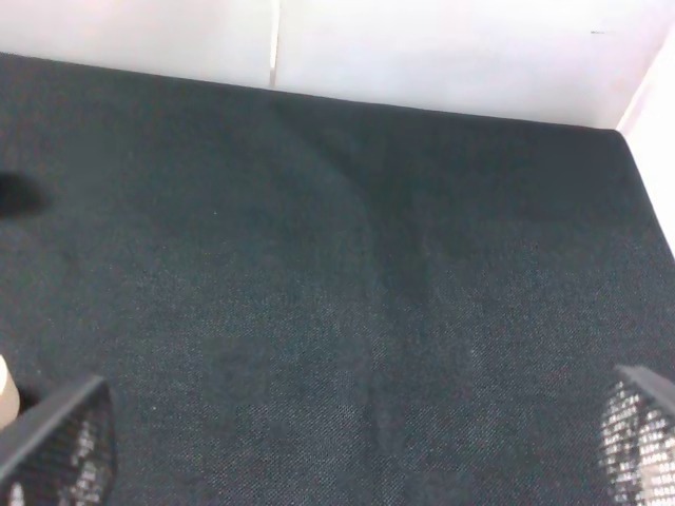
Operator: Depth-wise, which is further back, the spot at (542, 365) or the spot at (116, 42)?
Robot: the spot at (116, 42)
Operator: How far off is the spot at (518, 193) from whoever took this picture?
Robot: 596 millimetres
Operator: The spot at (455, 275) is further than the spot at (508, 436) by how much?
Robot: 89 millimetres
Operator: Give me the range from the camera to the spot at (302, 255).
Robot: 502 millimetres
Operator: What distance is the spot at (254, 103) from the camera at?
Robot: 622 millimetres
